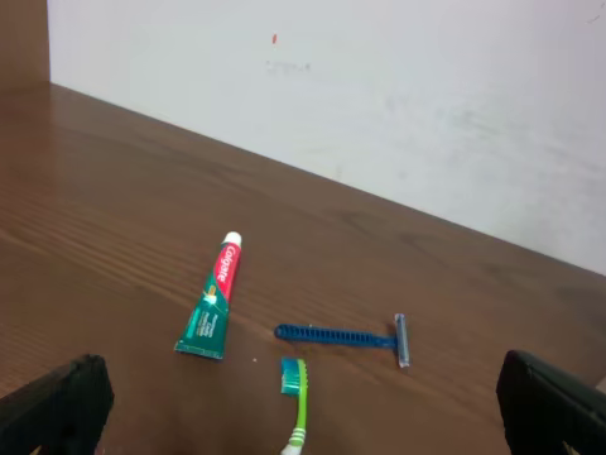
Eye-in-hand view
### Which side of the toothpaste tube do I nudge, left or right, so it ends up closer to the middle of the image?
left

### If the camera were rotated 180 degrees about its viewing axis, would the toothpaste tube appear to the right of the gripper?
yes

